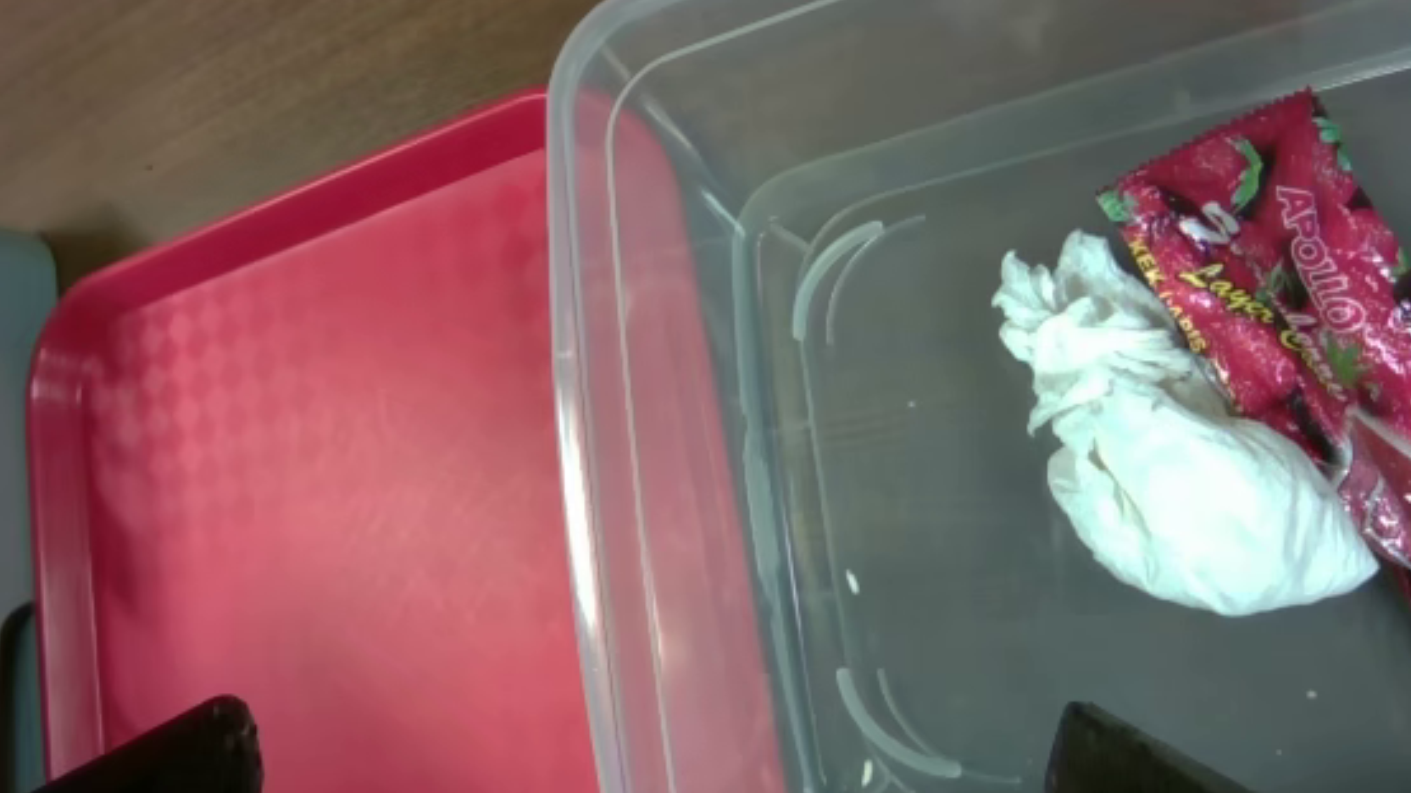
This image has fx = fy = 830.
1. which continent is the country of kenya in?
kenya is in africa.
2. Determine the physical width of the crumpled white tissue seen at 1183,479. Give it in cm. Roughly is fine. Return JSON.
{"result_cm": 4}
3. Need the crumpled white tissue seen at 1183,479's length. Give it in cm. Roughly is fine. Return JSON.
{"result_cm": 9}
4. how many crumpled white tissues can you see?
there's one crumpled white tissue.
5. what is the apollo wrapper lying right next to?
a crumpled white tissue
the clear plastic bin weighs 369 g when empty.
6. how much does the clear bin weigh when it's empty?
the clear bin weighs 369 g when empty.
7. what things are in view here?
a red tray, a clear plastic bin, a crumpled white tissue, a red apollo wrapper and a wooden surface
